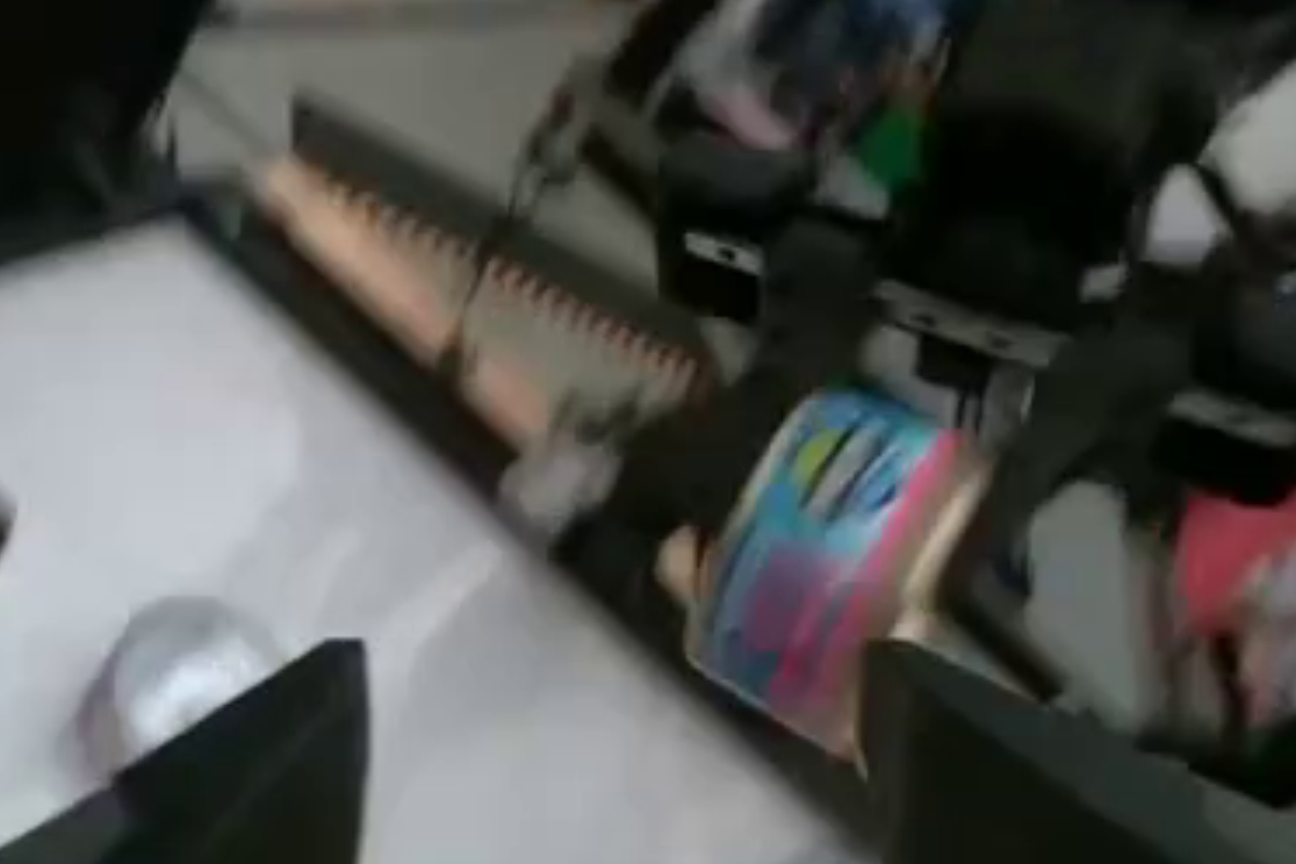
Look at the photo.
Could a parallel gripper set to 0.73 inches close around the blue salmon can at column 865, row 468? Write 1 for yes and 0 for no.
0
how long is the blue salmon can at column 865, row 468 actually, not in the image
2.8 inches.
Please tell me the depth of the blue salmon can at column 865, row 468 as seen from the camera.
9.2 inches.
